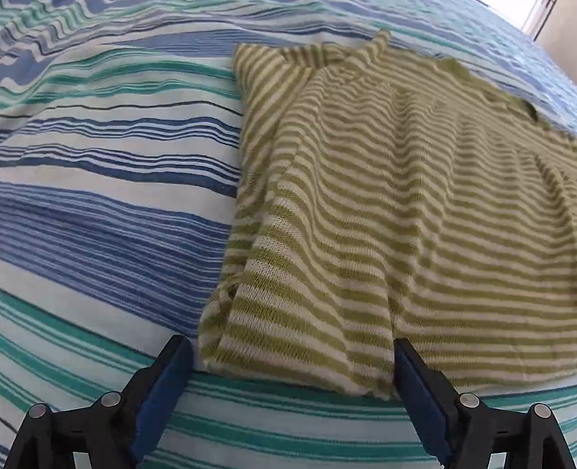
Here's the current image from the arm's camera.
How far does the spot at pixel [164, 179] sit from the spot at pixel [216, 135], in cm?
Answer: 3.7 cm
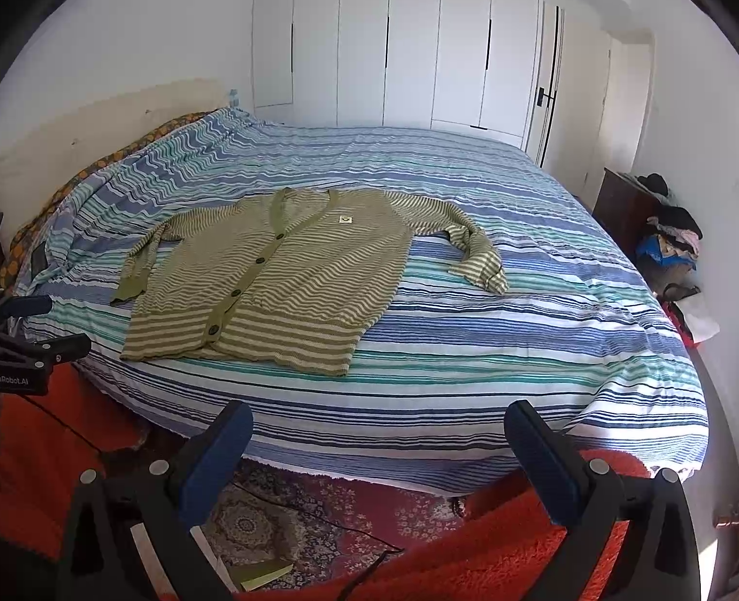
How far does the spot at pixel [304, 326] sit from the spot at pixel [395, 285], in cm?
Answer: 14.0 cm
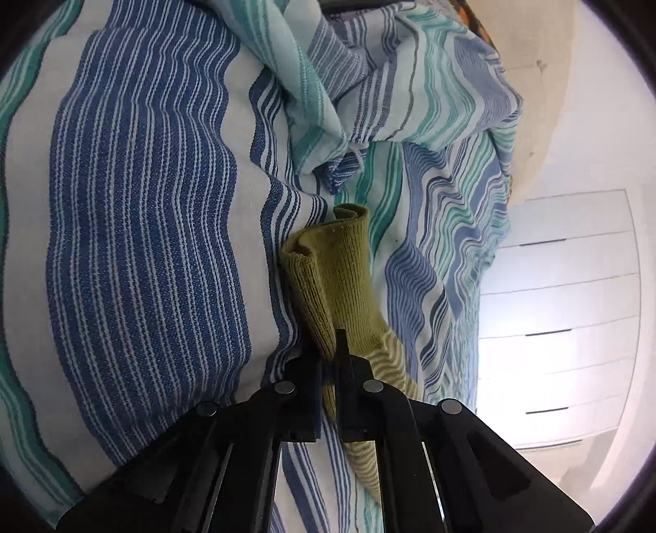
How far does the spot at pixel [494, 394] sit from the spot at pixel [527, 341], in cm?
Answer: 58.0 cm
